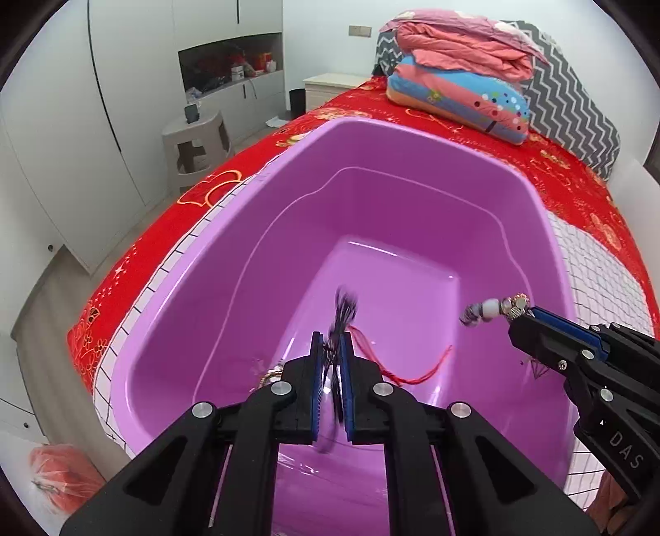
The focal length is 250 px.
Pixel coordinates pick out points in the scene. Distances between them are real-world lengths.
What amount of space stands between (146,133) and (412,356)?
60.47 inches

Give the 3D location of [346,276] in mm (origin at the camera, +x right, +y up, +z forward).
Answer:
(22, -1, 346)

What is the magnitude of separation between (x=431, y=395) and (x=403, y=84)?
1.038 metres

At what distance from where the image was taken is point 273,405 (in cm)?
7.0

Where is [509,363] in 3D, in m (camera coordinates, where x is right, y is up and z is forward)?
(0.153, -0.075, 0.168)

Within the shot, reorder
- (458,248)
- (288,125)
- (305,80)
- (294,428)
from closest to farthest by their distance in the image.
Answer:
(294,428) < (458,248) < (288,125) < (305,80)

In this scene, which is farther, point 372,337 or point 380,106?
point 380,106

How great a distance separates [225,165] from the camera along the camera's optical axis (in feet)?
1.737

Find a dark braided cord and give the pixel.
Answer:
[345, 309]

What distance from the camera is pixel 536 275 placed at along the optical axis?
16.7 cm

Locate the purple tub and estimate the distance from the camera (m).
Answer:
(198, 313), 0.137 m

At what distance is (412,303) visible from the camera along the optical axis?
1.067 feet

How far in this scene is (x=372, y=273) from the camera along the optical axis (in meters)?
0.351

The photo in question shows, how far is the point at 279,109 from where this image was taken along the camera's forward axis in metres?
1.861

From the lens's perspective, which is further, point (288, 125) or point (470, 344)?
point (288, 125)

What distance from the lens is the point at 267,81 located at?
5.075 feet

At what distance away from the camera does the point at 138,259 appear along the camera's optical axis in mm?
360

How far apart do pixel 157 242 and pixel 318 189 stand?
0.333 m

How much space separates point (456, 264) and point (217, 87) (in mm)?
1913

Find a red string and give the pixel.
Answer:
[410, 381]
